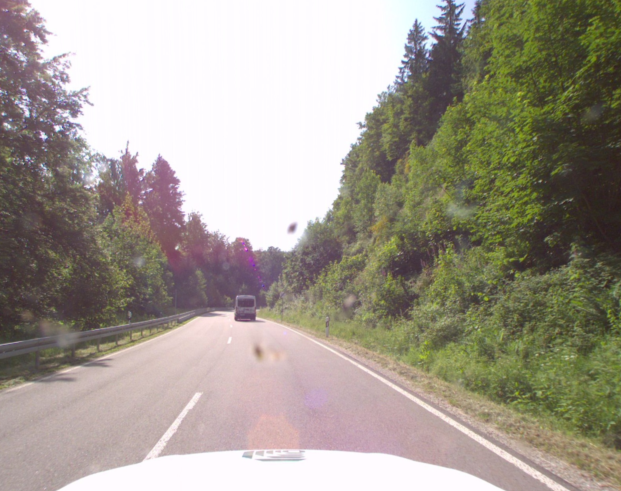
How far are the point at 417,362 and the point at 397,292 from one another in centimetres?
949

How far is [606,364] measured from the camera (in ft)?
22.3

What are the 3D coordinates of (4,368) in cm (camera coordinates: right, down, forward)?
(-862, 337, 967)

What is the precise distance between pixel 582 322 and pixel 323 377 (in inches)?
212

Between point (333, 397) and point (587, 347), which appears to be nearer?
point (333, 397)

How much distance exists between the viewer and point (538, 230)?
571 inches

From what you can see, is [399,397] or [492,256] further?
[492,256]

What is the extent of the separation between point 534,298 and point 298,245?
1720 inches

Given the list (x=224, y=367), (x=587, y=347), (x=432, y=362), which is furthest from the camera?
(x=432, y=362)

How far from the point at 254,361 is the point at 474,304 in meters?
7.57

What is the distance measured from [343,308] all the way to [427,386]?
19.6 m

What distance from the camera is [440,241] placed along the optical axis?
68.0ft

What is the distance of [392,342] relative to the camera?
1378 centimetres

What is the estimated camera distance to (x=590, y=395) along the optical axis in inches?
231

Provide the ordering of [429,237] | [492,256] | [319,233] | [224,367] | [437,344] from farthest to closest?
[319,233] → [429,237] → [492,256] → [437,344] → [224,367]

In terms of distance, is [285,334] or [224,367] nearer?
[224,367]

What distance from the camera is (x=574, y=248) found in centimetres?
1006

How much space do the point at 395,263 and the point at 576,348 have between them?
1487 cm

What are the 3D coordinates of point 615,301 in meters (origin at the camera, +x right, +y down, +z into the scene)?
(6.03, 1.16, 8.40)

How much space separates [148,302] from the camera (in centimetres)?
3427

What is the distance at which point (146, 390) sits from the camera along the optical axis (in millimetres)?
6514

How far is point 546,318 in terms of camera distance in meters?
9.00

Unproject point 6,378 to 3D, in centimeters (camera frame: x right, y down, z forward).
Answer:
(-671, 284, 755)
